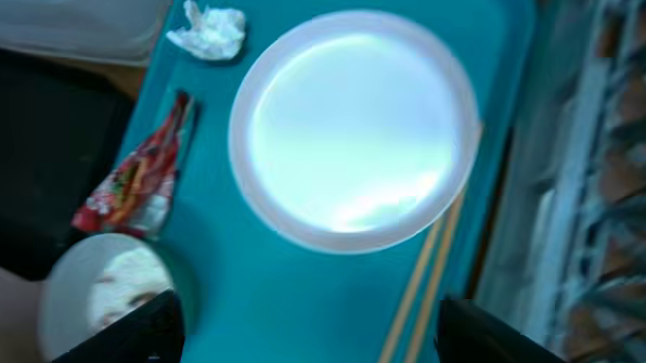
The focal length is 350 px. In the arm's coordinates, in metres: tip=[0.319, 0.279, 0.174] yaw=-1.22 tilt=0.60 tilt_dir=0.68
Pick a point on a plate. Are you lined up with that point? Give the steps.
Plate: pixel (352, 129)
Spot straight below the gripper: (360, 258)
Gap right in the picture ≈ -0.005 m
Gap up in the picture ≈ 0.102 m
Picture right, in the arm's axes = (cos(yaw), sin(yaw)) = (cos(-1.22), sin(-1.22)) = (0.344, -0.939)
Picture up, in the arm's axes = (-sin(yaw), cos(yaw)) = (0.939, 0.344)
Move = gap right × picture right + gap up × picture up = -0.005 × (0.344, -0.939) + 0.102 × (0.939, 0.344) = (0.094, 0.040) m
Goal = tip + move = (0.319, 0.279) + (0.094, 0.040) = (0.413, 0.319) m
Length of the move = √(0.094² + 0.040²) = 0.102 m
Lined up (within 0.02 m)? 0.102 ≥ 0.02, so no
